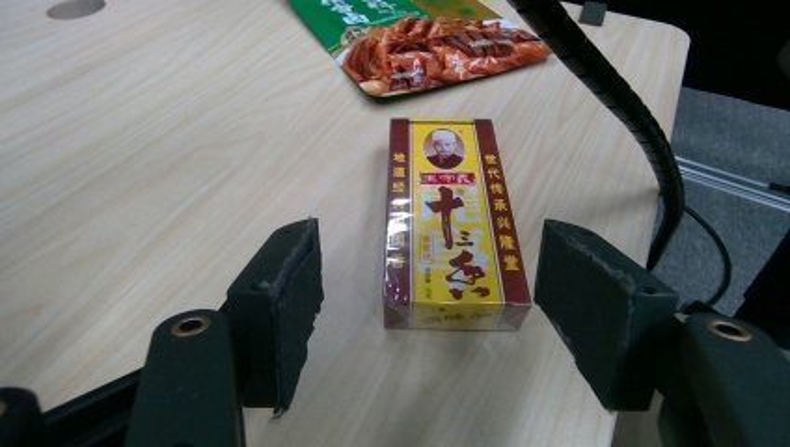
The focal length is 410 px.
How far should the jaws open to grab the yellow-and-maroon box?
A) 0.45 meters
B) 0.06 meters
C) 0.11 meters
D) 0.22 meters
B
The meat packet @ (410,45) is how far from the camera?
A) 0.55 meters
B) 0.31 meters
B
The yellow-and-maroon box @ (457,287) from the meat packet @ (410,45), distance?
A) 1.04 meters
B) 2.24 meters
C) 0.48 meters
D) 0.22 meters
D
